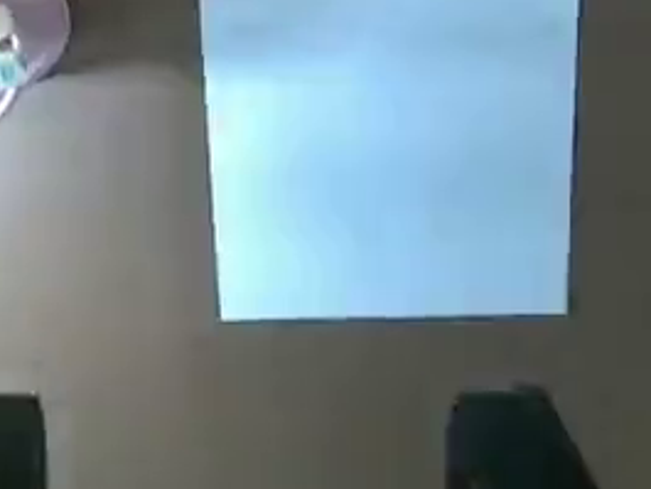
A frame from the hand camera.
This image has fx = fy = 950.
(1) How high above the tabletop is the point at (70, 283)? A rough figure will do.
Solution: 0 centimetres.
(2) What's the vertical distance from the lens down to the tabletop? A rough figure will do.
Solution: 53 centimetres.
